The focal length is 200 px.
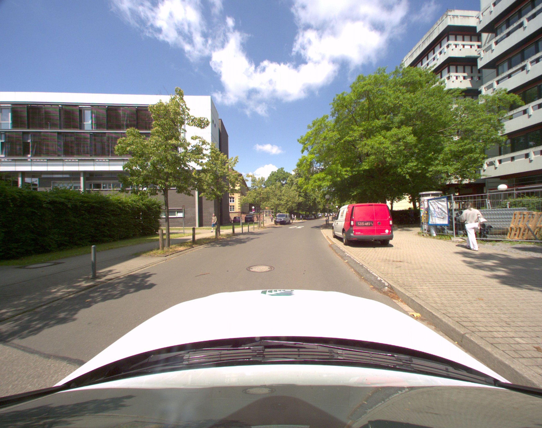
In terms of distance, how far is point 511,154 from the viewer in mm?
22100

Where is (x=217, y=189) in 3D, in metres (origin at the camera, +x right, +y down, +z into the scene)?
(-4.08, -1.68, 14.46)

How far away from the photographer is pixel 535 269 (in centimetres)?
456

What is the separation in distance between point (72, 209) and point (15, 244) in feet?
8.69

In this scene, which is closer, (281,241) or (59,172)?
(281,241)

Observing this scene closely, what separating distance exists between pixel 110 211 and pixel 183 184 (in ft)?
21.9

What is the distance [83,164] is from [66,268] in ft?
91.0

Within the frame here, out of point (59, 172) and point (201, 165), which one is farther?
point (59, 172)

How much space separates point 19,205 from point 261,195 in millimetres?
20678

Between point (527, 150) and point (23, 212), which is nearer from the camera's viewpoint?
point (23, 212)

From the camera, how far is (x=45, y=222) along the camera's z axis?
8621mm

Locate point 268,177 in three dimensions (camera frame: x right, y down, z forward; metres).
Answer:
(-2.20, -12.24, 70.44)

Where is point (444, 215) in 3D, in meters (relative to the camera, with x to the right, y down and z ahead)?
(8.28, 0.15, 9.92)

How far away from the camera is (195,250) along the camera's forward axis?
9144 mm

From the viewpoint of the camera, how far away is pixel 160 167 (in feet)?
35.3

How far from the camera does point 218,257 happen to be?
730 cm

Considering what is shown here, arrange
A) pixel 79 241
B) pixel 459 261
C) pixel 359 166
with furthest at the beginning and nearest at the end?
pixel 359 166 → pixel 79 241 → pixel 459 261

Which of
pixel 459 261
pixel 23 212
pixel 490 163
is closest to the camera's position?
pixel 459 261

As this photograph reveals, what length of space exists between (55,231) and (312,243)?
1172cm

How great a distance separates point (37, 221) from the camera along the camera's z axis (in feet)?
26.7

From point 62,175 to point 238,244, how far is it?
103ft

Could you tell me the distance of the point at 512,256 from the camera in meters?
5.74

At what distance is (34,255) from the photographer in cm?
798
